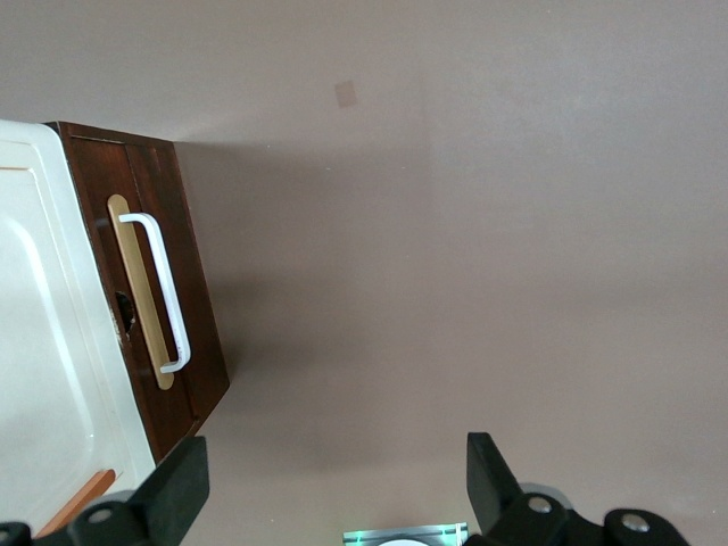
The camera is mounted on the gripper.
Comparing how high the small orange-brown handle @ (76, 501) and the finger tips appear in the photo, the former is lower.
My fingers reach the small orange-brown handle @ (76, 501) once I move 20.8 cm to the left, 14.3 cm down and 15.0 cm forward.
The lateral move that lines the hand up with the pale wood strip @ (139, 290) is 21.8 cm to the left.
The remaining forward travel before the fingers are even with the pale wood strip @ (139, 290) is 28.7 cm.
